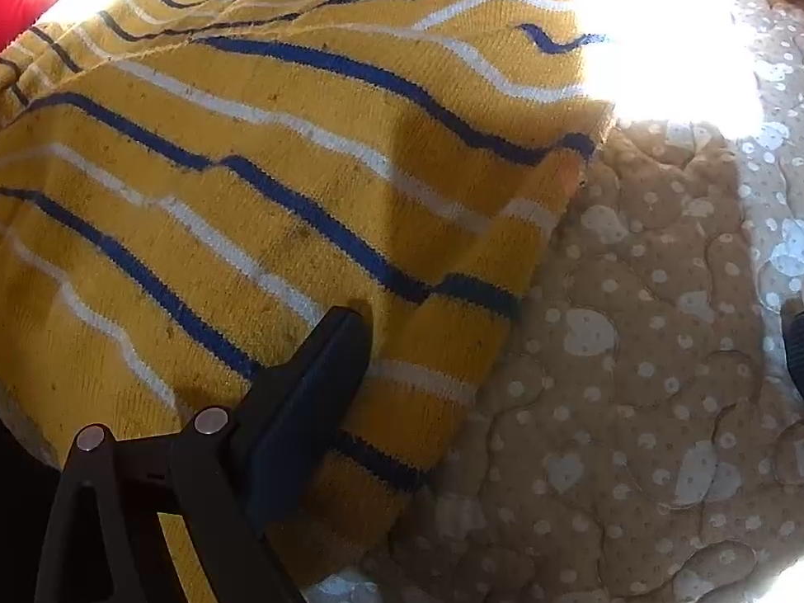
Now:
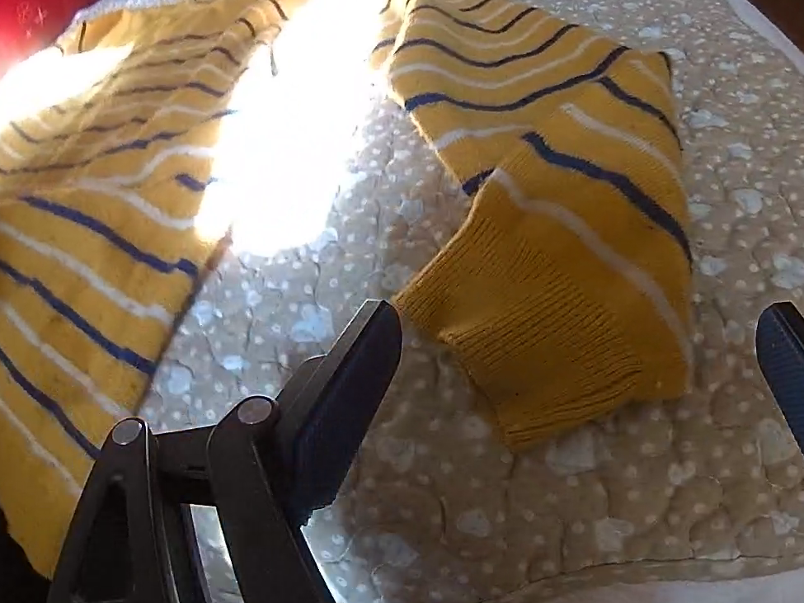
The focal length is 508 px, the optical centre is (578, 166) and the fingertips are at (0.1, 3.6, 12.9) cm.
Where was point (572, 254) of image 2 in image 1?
out of view
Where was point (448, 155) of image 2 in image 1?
out of view
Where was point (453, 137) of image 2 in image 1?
out of view
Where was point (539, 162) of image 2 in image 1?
out of view
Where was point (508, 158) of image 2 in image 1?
out of view
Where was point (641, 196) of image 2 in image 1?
out of view
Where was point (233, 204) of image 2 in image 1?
[628, 75]
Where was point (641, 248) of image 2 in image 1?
out of view
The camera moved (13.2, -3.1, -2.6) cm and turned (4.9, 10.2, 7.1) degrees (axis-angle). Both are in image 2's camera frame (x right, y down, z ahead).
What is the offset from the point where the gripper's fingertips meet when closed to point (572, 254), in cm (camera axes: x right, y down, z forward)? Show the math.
Same point in image 1: out of view, so can't triangulate
Estimated depth ≈ 14.9 cm
Right of the camera = (x − centre x) × depth ÷ focal length = (572 − 578) × 14.9 ÷ 508 = -0.2 cm
Down from the camera = (y − centre y) × depth ÷ focal length = (254 − 166) × 14.9 ÷ 508 = 2.6 cm
From the fingertips = (right, down, depth) − fingertips = (-0.2, 2.6, 14.9) − (0.1, 3.6, 12.9) = (-0.3, -1.0, 2.0) cm
Would closing now pinch that exact spot? no
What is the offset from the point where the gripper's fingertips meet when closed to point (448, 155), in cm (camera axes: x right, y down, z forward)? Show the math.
Same point in image 1: out of view, so can't triangulate
Estimated depth ≈ 18.6 cm
Right of the camera = (x − centre x) × depth ÷ focal length = (448 − 578) × 18.6 ÷ 508 = -4.8 cm
Down from the camera = (y − centre y) × depth ÷ focal length = (155 − 166) × 18.6 ÷ 508 = -0.4 cm
From the fingertips = (right, down, depth) − fingertips = (-4.8, -0.4, 18.6) − (0.1, 3.6, 12.9) = (-4.9, -4.0, 5.7) cm
Would closing now pinch that exact spot? no
